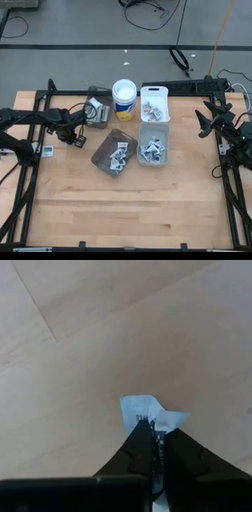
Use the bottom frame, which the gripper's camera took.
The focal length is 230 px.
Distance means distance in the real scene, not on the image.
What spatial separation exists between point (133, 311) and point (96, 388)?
0.119 feet

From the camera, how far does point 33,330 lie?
9.4 cm

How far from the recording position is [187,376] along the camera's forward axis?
9.8 centimetres

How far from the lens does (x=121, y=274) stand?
87mm

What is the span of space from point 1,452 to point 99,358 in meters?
0.07

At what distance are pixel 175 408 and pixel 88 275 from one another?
6.6cm

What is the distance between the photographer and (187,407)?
10.2 centimetres

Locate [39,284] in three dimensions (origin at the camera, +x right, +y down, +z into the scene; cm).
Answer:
(-3.4, -4.0, 8.9)

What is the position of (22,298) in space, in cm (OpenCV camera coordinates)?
(-4.1, -3.5, 9.1)

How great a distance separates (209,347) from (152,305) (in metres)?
0.03

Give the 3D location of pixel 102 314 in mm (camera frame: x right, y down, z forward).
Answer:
(-9, -29, 92)

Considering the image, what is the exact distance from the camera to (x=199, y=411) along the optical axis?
0.338 feet

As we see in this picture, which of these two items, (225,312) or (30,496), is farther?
(225,312)

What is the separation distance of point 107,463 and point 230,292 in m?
0.08

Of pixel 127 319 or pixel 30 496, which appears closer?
pixel 30 496

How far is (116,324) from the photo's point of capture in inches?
3.65

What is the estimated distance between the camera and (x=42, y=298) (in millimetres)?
91

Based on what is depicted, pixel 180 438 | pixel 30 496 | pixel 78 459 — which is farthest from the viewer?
pixel 78 459

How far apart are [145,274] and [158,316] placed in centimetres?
1.6

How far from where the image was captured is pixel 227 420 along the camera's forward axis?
10.4cm

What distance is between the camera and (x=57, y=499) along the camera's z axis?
0.04m

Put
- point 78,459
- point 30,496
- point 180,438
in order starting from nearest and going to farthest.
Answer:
point 30,496
point 180,438
point 78,459

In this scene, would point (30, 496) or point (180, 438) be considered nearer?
point (30, 496)
